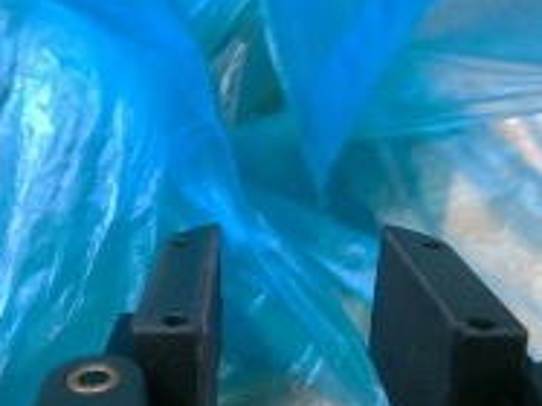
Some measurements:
The scene depth at the surface at (178,346) is 7 cm.
The surface at (520,329) lies at roughly 7 cm from the camera.
Measured from the camera, the surface at (413,395) is 8 cm away.
From the lens, the surface at (413,390) is about 8 cm away.
The estimated depth of the surface at (155,352) from the camera is 7 cm.
Looking through the camera, the surface at (68,404) is about 6 cm away.
Taking depth into account, the surface at (520,329) and the surface at (68,404) are 5 cm apart.
